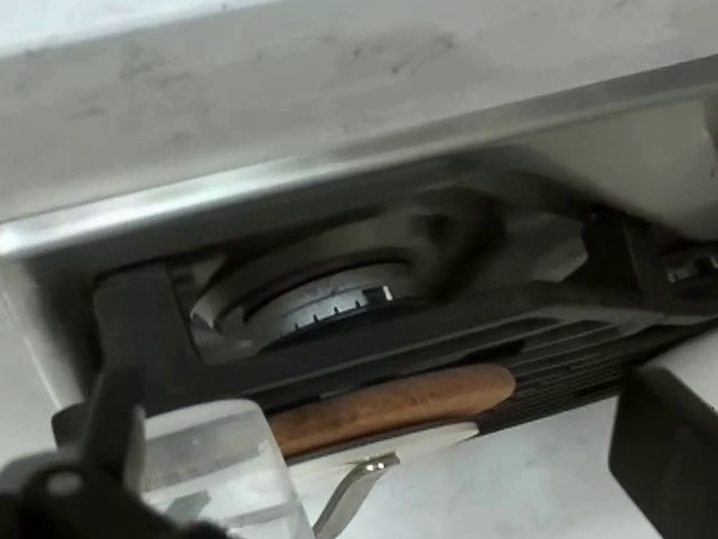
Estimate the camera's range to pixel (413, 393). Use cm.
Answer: 30.6cm
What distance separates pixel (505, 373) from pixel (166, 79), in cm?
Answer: 21.6cm
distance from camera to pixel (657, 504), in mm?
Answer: 153mm
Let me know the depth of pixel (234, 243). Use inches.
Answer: 9.8in
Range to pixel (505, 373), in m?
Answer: 0.352m
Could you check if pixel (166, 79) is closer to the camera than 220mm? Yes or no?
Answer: Yes
